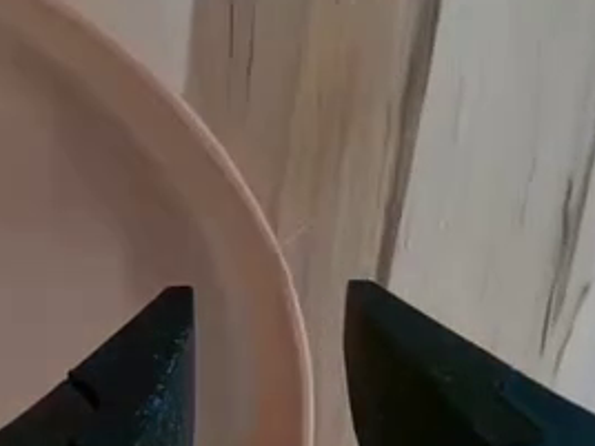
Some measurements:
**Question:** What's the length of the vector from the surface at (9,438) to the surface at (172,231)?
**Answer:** 3.0 inches

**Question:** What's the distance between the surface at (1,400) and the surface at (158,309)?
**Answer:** 2.6 inches

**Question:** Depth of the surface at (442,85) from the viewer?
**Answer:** 5.4 inches

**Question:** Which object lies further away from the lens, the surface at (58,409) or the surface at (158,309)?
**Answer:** The surface at (158,309)

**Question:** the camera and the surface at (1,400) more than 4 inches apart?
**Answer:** Yes

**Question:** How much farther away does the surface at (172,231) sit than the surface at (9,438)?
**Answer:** 3.0 inches

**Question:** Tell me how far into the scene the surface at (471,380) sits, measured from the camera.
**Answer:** 3.0 inches

